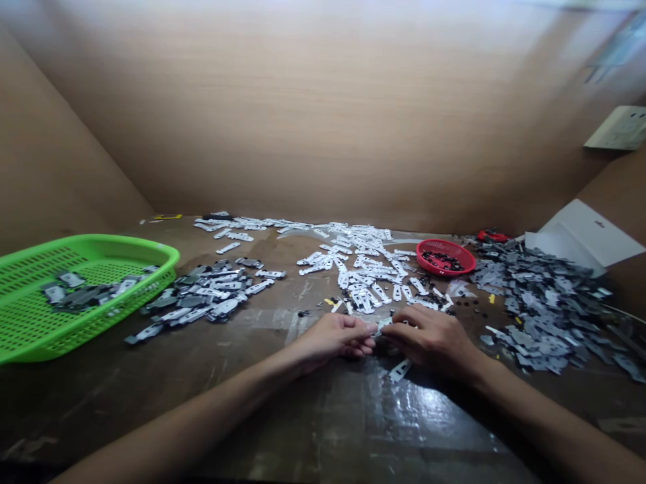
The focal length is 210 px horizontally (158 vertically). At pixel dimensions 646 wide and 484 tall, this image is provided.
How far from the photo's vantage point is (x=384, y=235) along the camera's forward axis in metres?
0.613

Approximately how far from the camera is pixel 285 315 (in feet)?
1.325

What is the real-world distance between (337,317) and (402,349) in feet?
0.358

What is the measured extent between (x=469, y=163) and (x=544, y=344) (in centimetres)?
49.9

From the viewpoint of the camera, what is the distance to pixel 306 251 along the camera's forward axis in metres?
0.563

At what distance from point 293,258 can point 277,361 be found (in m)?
0.307

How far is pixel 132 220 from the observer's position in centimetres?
74.1

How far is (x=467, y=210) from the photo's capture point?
547mm

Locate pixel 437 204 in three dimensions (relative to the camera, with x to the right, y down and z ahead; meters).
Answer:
(0.322, -0.143, 0.551)

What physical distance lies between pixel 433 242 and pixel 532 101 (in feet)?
1.412

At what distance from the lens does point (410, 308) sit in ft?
0.953

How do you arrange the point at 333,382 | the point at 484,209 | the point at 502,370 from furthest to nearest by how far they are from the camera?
1. the point at 484,209
2. the point at 333,382
3. the point at 502,370

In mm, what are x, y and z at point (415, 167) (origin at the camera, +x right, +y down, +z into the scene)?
(226, -244, 485)

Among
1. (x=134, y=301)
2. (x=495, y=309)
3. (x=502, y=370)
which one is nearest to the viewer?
(x=502, y=370)

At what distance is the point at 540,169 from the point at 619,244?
272 millimetres

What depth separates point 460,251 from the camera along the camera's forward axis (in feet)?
1.689

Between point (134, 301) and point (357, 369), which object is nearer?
point (357, 369)

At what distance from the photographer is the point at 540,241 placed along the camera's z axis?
515 mm

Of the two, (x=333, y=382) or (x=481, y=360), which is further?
(x=333, y=382)

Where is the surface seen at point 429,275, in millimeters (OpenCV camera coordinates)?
(250, 103, 466)

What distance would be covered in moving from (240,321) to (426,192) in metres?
0.567

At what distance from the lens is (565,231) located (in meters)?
0.467
